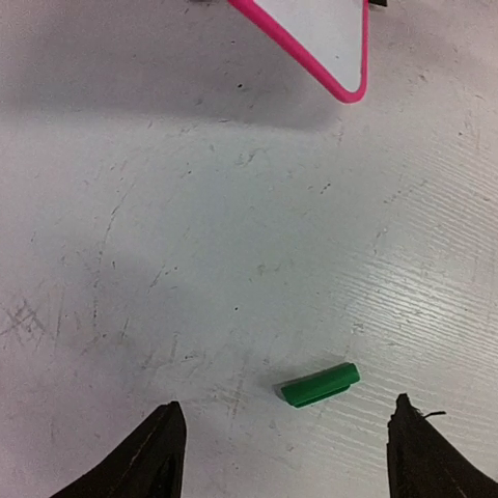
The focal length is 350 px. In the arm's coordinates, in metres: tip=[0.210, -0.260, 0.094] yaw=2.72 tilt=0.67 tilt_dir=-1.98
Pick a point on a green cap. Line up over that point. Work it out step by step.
Green cap: pixel (319, 385)
Spot straight below the gripper: (291, 375)
Gap right in the picture ≈ 0.015 m
Gap up in the picture ≈ -0.004 m
Picture right, in the arm's axes = (cos(yaw), sin(yaw)) = (cos(2.72), sin(2.72)) = (-0.912, 0.409)
Picture up, in the arm's axes = (-sin(yaw), cos(yaw)) = (-0.409, -0.912)
Move = gap right * picture right + gap up * picture up = 0.015 * (-0.912, 0.409) + (-0.004) * (-0.409, -0.912) = (-0.012, 0.010) m
Goal = tip + move = (0.210, -0.260) + (-0.012, 0.010) = (0.198, -0.250) m
Distance to move = sqrt((-0.012)^2 + 0.010^2) = 0.016 m
Lined up before moving (within 0.02 m)? 0.016 < 0.02, so yes
